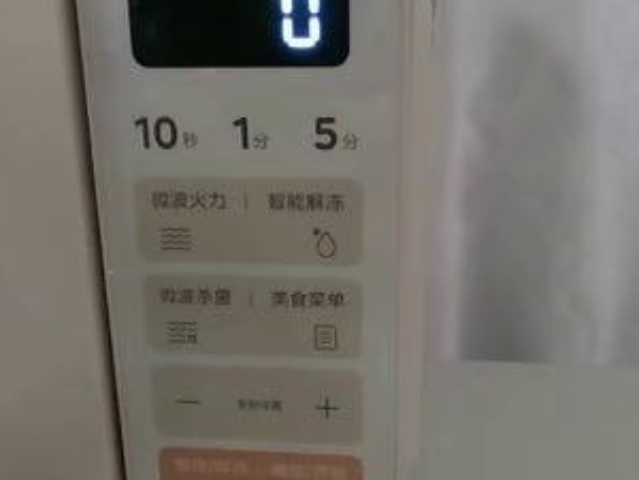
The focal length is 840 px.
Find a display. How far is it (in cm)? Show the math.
Position in the image: (197, 16)
Edge pixels: (130, 14), (348, 14)
Apparent span = 348 - 130 = 218 px
Actual span ~ 5.2 cm
Depth = focal length * actual span / apparent span = 840 * 5.2 / 218 = 20.0 cm
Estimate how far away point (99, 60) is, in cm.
20.5
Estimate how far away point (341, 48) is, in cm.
19.8
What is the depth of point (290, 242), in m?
0.216
